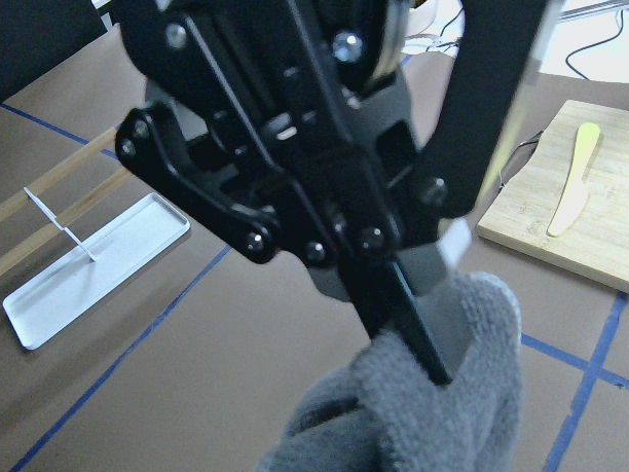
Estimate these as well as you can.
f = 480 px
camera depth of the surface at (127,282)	23.3 inches.
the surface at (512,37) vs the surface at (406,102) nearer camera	The surface at (512,37).
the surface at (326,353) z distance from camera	18.3 inches.
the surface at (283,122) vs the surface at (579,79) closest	The surface at (283,122).
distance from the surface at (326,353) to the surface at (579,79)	19.9 inches.
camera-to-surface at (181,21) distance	4.8 inches.
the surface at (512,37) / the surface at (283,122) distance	2.4 inches.
